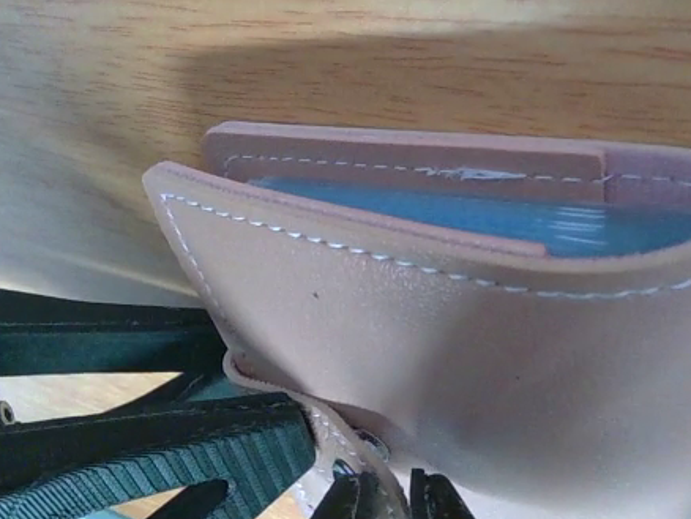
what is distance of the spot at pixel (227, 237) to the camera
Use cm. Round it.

8 cm.

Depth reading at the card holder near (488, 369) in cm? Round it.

7 cm.

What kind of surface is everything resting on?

A light wood-grain surface

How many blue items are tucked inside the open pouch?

There is one blue, shiny item visible inside it.

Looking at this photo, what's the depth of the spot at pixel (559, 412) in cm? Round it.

7 cm.

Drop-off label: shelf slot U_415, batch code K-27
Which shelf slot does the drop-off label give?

Slot U_415

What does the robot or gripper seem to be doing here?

It seems to be holding or reaching for the strap of a stitched, leather-like pouch.

